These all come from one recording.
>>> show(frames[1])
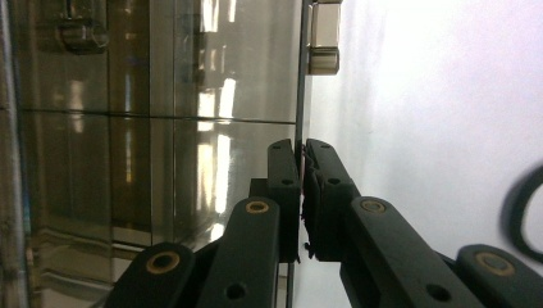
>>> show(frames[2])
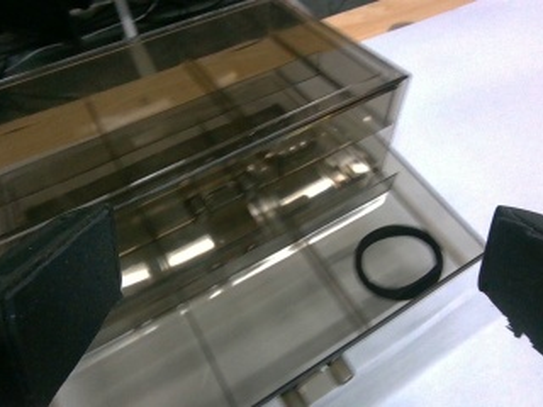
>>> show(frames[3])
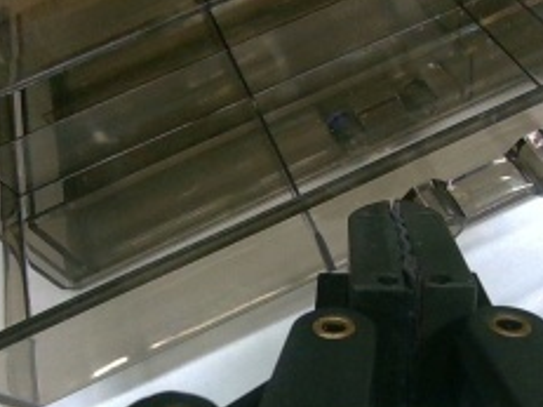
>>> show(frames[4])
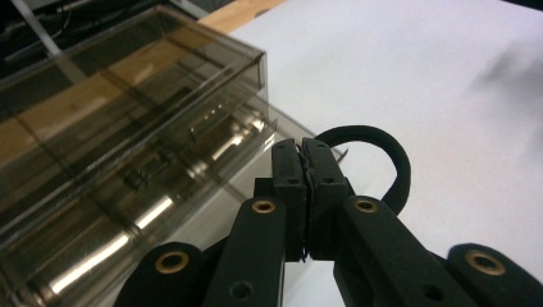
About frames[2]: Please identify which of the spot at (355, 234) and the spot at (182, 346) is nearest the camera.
spot at (182, 346)
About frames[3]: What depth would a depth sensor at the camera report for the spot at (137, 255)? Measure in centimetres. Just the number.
18.0
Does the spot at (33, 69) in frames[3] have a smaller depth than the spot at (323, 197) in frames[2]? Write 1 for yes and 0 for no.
1
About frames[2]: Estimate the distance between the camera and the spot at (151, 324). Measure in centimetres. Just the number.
22.5
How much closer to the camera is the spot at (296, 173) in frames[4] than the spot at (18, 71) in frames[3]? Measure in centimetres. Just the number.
3.6
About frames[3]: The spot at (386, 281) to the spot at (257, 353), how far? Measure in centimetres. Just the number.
8.1
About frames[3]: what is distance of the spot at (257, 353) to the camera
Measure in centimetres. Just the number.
14.7
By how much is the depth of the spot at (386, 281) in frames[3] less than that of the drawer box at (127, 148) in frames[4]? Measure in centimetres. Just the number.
8.5
